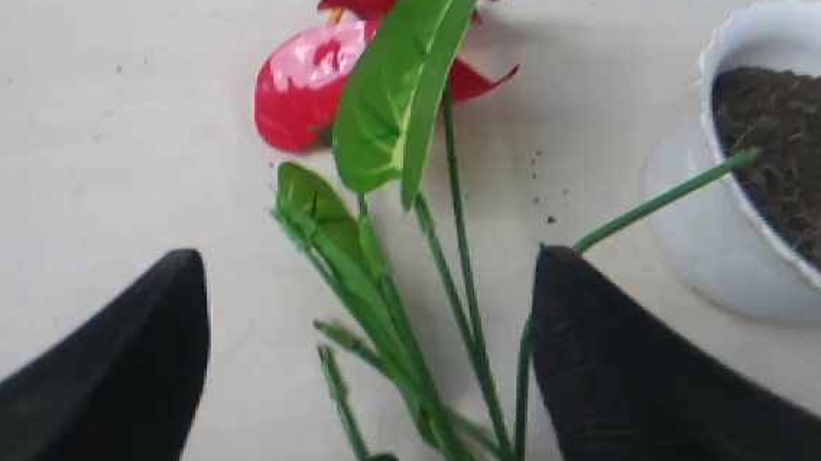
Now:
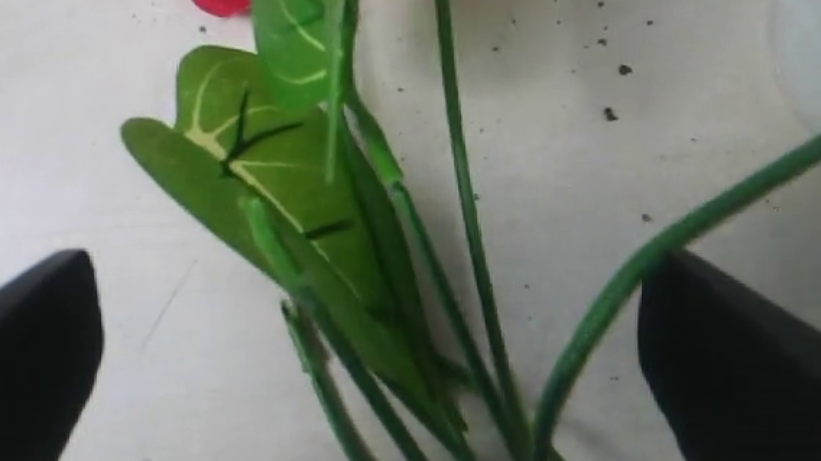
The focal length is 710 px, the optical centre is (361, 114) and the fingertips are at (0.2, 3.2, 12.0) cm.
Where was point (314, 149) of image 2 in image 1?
[354, 234]
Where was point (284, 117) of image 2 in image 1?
[338, 211]
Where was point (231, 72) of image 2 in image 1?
[306, 180]
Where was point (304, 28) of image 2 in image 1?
[378, 140]
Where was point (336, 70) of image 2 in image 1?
[400, 164]
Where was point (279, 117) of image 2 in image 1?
[335, 210]
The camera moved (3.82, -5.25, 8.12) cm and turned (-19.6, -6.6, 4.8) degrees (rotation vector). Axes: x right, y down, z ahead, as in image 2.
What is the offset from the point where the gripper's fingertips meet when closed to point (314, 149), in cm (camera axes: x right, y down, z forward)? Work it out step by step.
In image 1: (354, 234)
Lens distortion: small
Corrected for the turn = (354, 234) rotated by (19.6, 6.6, -4.8) degrees = (437, -15)
Shift in y = -15 - 149 = -164 px
Pixels from centre = -15 - 114 = -129 px
Depth = (focal length * move down - pixels from centre * move ahead) / shift = (710 * (-5.25) - (-129) * 8.12) / (-164) = (-3727.5 - (-1047.48)) / (-164) = -2680.02 / (-164) = 16.3 cm
Right of the camera = (x - centre x) * depth / focal length = (314 - 361) * 16.3 / 710 = -1.1 cm
Down from the camera = (y - centre y) * depth / focal length = (149 - 114) * 16.3 / 710 = 0.8 cm
From the fingertips = (right, down, depth) - fingertips = (-1.1, 0.8, 16.3) - (0.2, 3.2, 12.0) = (-1.3, -2.4, 4.3) cm
Between the fingers? no
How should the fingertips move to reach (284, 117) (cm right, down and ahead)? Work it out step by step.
In image 1: (338, 211)
Lens distortion: small
Corrected for the turn = (338, 211) rotated by (19.6, 6.6, -4.8) degrees = (419, -37)
Shift in y = -37 - 117 = -154 px
Pixels from centre = -37 - 114 = -151 px
Depth = (focal length * move down - pixels from centre * move ahead) / shift = (710 * (-5.25) - (-151) * 8.12) / (-154) = (-3727.5 - (-1226.12)) / (-154) = -2501.38 / (-154) = 16.2 cm
Right of the camera = (x - centre x) * depth / focal length = (284 - 361) * 16.2 / 710 = -1.8 cm
Down from the camera = (y - centre y) * depth / focal length = (117 - 114) * 16.2 / 710 = 0.1 cm
From the fingertips = (right, down, depth) - fingertips = (-1.8, 0.1, 16.2) - (0.2, 3.2, 12.0) = (-2.0, -3.1, 4.2) cm
Between the fingers? no
